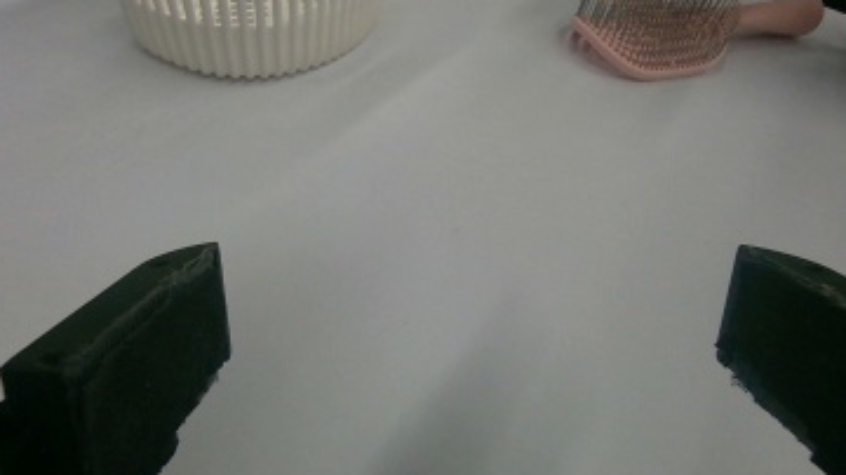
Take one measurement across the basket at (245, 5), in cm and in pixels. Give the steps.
Actual size ≈ 12.8 cm
Opposite edges: (125, 12), (377, 12)
Apparent size = 377 − 125 = 252 px
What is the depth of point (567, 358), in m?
0.188
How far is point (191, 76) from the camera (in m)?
0.259
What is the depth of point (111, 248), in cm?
18.8
